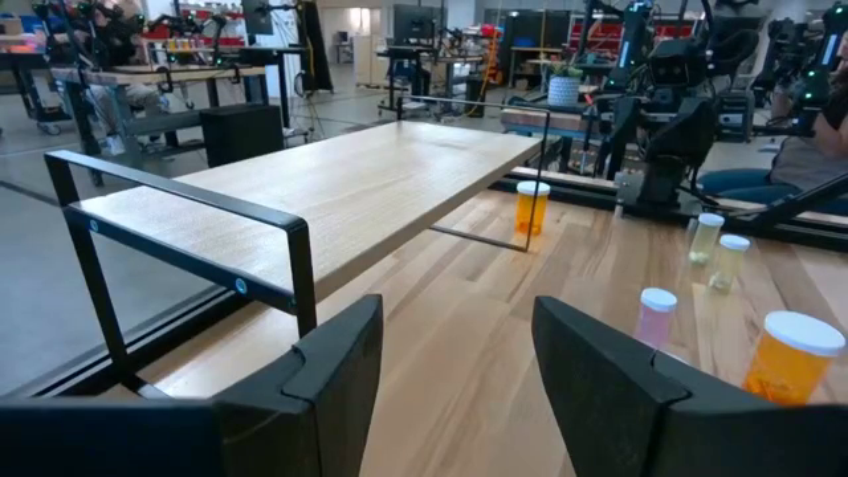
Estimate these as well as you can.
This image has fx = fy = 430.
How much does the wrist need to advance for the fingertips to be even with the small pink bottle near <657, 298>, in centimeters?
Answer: about 21.5 cm
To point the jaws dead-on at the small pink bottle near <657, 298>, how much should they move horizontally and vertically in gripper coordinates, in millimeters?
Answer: 177 mm to the right, then 106 mm down
